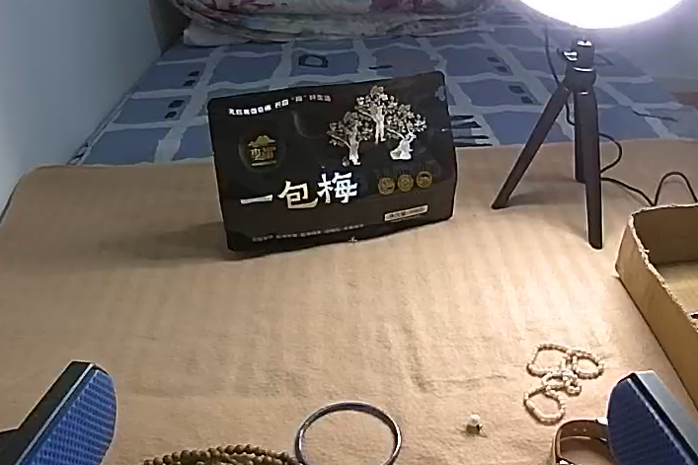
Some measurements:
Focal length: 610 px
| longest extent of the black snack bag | 23 cm |
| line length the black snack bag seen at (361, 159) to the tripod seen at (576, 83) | 23 cm |
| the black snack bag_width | 15 cm |
